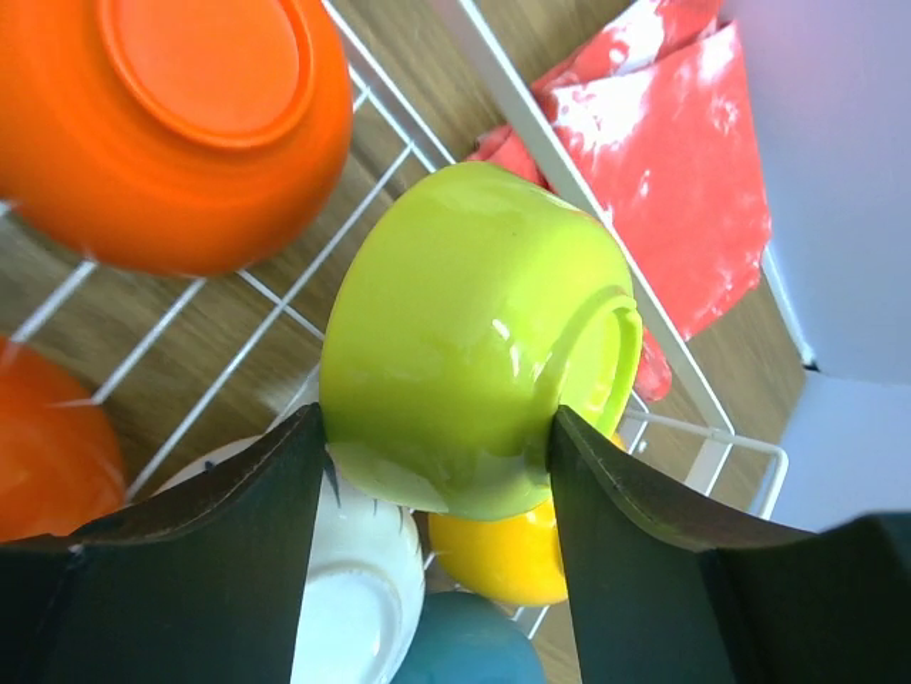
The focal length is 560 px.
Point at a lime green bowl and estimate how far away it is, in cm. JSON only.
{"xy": [486, 312], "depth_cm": 12.7}
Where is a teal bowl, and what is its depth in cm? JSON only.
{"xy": [466, 641], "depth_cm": 24.0}
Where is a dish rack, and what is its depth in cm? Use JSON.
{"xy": [463, 20], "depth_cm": 16.4}
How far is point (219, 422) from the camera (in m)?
0.24
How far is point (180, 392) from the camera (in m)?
0.23
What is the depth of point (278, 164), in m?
0.15
